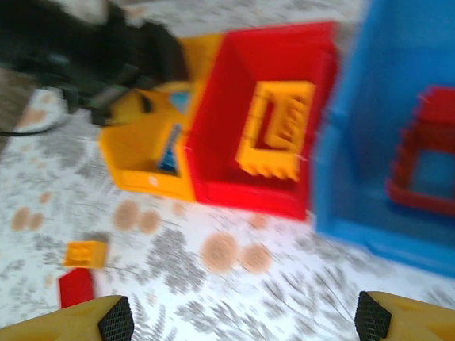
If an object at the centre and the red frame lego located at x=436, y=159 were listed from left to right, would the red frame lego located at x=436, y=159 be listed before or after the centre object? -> After
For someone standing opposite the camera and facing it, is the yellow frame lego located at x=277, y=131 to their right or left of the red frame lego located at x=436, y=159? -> Right
